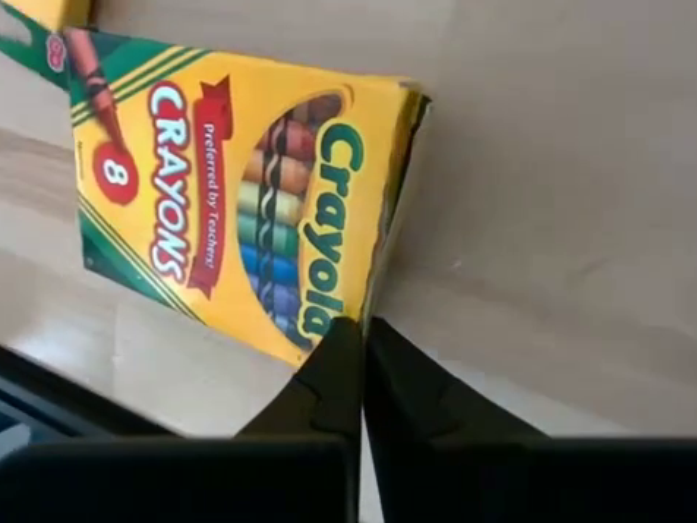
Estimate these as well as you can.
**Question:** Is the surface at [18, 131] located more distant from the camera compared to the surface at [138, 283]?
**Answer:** yes

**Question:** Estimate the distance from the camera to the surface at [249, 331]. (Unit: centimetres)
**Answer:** around 11.9 cm

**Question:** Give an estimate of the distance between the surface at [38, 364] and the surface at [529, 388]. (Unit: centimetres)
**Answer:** around 18.4 cm

